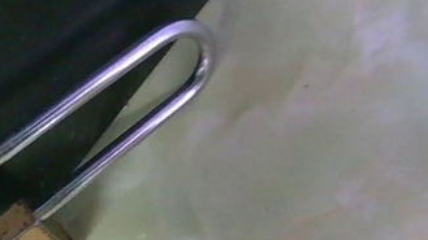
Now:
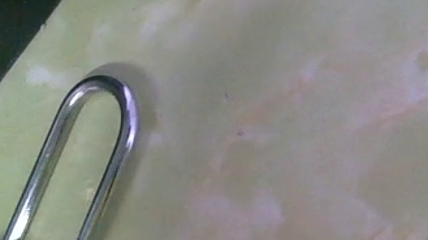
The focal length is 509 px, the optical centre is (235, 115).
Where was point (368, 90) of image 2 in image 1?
[404, 218]
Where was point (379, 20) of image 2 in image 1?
[416, 152]
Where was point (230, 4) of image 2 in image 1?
[273, 122]
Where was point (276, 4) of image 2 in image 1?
[317, 126]
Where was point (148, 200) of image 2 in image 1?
out of view
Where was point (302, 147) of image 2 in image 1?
out of view
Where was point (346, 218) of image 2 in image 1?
out of view
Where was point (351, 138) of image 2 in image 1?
out of view
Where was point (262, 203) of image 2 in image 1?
out of view
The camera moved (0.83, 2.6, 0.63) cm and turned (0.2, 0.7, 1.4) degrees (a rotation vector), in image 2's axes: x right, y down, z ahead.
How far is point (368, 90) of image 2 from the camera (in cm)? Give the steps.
In image 1: (404, 218)
Lens distortion: small
Corrected for the turn = (404, 218) rotated by (-0.2, -0.7, -1.4) degrees = (400, 215)
Parallax in y = 215 - 90 = 125 px
Pixels from centre = 215 - 115 = 100 px
Depth = (focal length · move down - pixels from centre · move ahead) / parallax = (509 · 2.6 - 100 · 0.63) / 125 = (1323.4 - 63) / 125 = 1260.4 / 125 = 10.1 cm
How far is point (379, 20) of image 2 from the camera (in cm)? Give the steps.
In image 1: (416, 152)
Lens distortion: small
Corrected for the turn = (416, 152) rotated by (-0.2, -0.7, -1.4) degrees = (410, 149)
Parallax in y = 149 - 20 = 129 px
Pixels from centre = 149 - 115 = 34 px
Depth = (focal length · move down - pixels from centre · move ahead) / parallax = (509 · 2.6 - 34 · 0.63) / 129 = (1323.4 - 21.42) / 129 = 1301.98 / 129 = 10.1 cm
